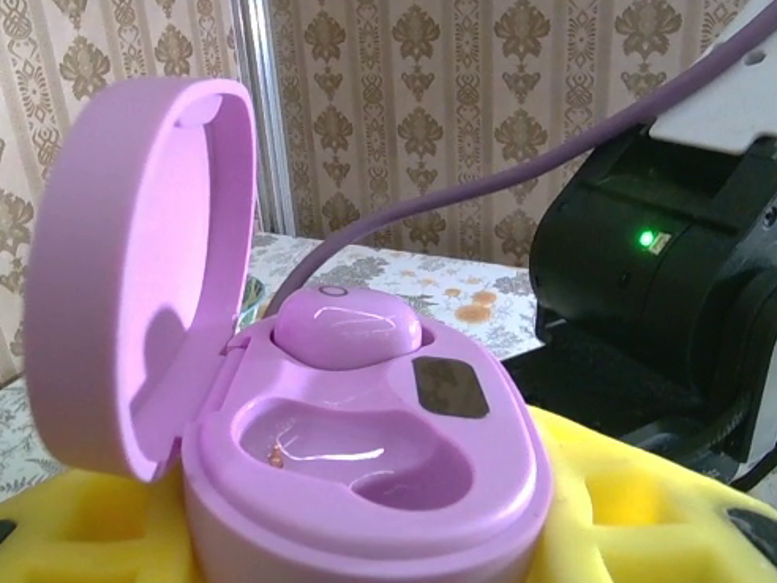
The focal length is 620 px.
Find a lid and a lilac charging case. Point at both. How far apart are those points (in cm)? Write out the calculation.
Lid: at (157, 345), depth: about 7.7 cm
Lilac charging case: at (431, 496), depth: about 6.2 cm
Offset across the image: about 3.5 cm
Depth offset = 7.7 - 6.2 = 1.5 cm
Straight-line distance = sqrt(offset across the image^2 + depth offset^2) = sqrt(3.5^2 + 1.5^2) = 3.8 cm
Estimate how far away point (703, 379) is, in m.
0.18
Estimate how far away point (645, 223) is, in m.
0.19
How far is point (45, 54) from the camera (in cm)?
65.4
